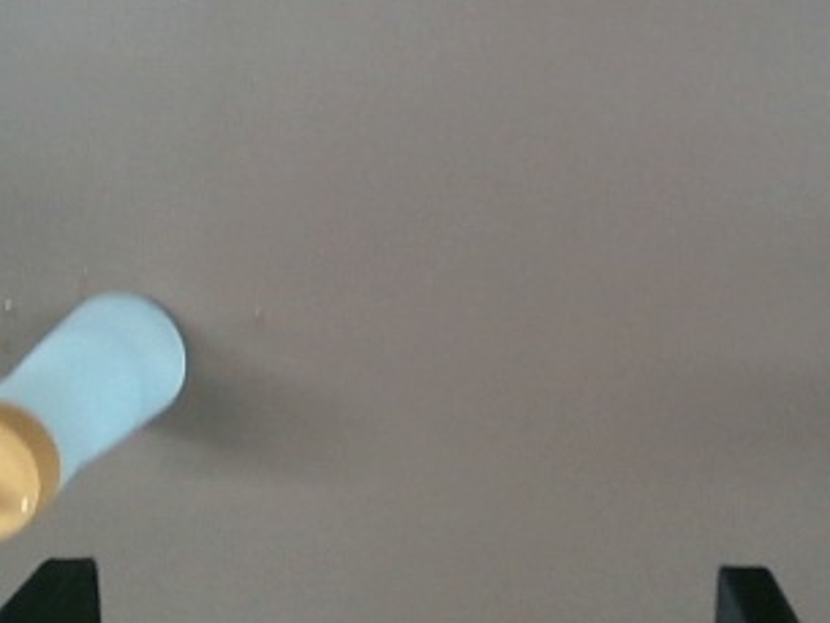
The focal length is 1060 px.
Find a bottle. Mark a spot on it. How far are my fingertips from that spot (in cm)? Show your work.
Where the fingertips would meet: at (416, 589), depth ≈ 16.4 cm
Bottle: at (107, 371), depth ≈ 49.5 cm
Ahead = object depth − fingertip depth = 49.5 − 16.4 = 33.1 cm
Right of the fingertips ≈ -16.7 cm
Down from the fingertips ≈ 1.8 cm
Distance = √(ahead² + right² + down²) = √(33.1² + (-16.7)² + 1.8²) = 37.1 cm
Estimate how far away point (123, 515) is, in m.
0.590
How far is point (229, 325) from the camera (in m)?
0.567
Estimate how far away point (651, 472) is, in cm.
57.2
